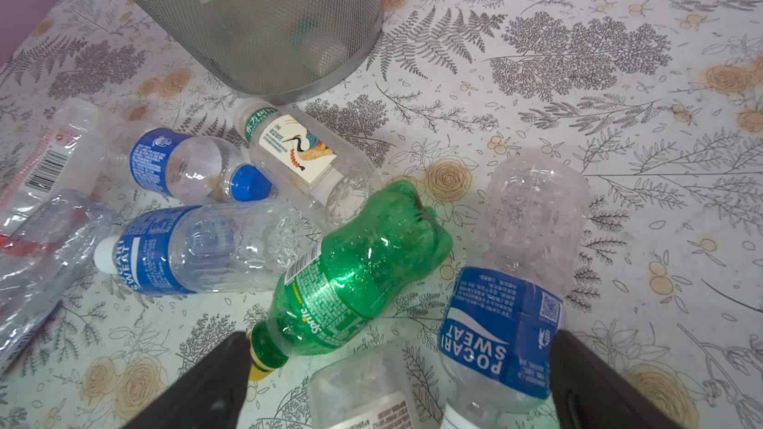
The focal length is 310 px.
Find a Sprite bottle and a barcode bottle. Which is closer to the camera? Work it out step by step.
Sprite bottle: pixel (346, 283), depth ≈ 18.0 cm
Barcode bottle: pixel (365, 411), depth ≈ 15.7 cm
Compare the depths: 15.7 < 18.0
Answer: barcode bottle
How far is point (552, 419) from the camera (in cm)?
18.3
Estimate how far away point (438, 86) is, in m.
0.306
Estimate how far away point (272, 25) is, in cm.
26.1
